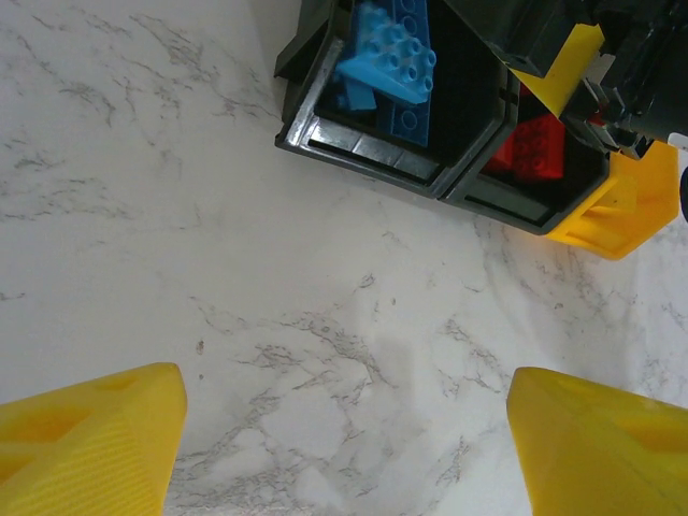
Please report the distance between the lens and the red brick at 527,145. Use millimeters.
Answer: 334
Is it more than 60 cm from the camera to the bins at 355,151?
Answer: no
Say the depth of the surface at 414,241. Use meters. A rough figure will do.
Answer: 0.31
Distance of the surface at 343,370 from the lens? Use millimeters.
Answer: 276
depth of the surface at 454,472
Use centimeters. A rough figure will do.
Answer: 32
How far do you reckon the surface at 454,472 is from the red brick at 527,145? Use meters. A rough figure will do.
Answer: 0.26
